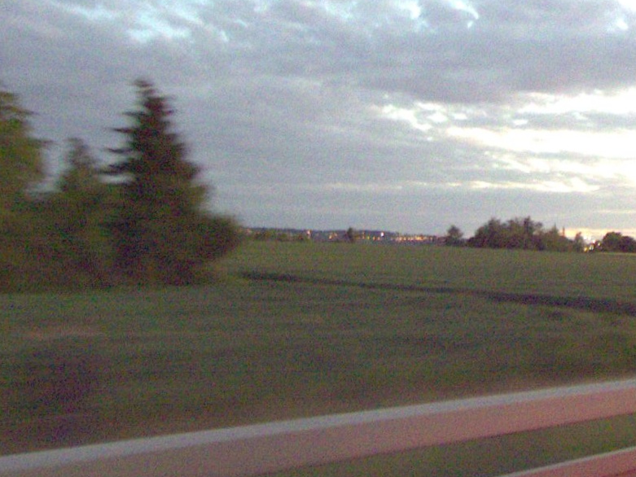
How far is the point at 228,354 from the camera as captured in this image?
14.3m

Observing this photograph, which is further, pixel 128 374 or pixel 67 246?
pixel 67 246

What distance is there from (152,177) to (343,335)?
933 inches

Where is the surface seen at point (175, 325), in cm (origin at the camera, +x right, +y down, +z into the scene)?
(-307, 187, 1855)

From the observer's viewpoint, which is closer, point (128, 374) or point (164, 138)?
point (128, 374)

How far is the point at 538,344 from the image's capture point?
16342 millimetres

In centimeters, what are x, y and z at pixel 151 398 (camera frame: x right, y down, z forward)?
(-232, 221, 1195)

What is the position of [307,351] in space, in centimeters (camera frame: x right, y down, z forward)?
(-16, 197, 1474)

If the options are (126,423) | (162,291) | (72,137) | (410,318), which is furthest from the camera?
(72,137)

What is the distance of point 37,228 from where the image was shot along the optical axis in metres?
35.5

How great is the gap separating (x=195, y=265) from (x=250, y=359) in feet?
81.5

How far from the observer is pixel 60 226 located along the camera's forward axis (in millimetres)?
36087

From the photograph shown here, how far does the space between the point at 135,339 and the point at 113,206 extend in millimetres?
22912

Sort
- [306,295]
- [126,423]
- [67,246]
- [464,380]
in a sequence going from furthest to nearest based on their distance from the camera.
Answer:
1. [67,246]
2. [306,295]
3. [464,380]
4. [126,423]

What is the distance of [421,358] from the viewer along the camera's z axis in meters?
14.8

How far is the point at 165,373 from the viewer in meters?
13.2

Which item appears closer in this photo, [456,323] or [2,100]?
[456,323]

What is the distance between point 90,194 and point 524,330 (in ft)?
78.8

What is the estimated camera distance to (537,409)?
934 cm

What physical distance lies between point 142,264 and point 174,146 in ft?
19.9

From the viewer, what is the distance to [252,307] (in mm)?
24476

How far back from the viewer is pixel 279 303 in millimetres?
26329

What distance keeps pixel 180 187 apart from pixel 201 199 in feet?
3.56
